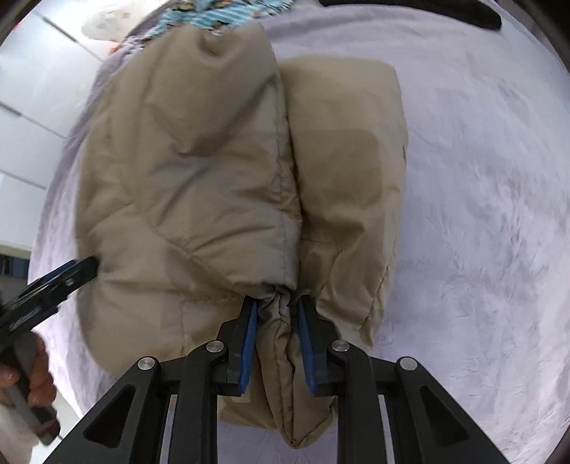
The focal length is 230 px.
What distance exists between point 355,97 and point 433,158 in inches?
3.52

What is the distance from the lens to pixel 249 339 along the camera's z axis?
3.17 inches

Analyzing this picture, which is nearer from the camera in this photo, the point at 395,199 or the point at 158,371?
the point at 158,371

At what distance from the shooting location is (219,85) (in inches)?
3.86

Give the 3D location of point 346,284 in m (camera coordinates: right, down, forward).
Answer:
(0.026, 0.022, 0.093)

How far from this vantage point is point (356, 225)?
9.3cm

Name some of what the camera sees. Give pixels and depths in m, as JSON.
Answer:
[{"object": "beige puffer jacket", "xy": [222, 170], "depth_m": 0.106}]

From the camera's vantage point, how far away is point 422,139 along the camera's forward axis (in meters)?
0.14

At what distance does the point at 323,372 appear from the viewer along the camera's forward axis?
65mm

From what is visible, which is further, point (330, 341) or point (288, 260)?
point (288, 260)

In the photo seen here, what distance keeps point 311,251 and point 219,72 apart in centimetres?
10.3

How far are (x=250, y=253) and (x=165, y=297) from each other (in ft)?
0.18

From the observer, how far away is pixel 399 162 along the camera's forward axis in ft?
0.33

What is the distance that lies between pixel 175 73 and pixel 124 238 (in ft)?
0.32

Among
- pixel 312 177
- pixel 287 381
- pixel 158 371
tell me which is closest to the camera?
pixel 158 371

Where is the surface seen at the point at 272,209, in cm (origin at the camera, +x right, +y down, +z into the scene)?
(-0.6, -1.0, 10.5)

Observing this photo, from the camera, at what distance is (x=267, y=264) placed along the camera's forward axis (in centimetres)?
9.9

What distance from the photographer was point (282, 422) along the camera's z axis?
0.265 feet
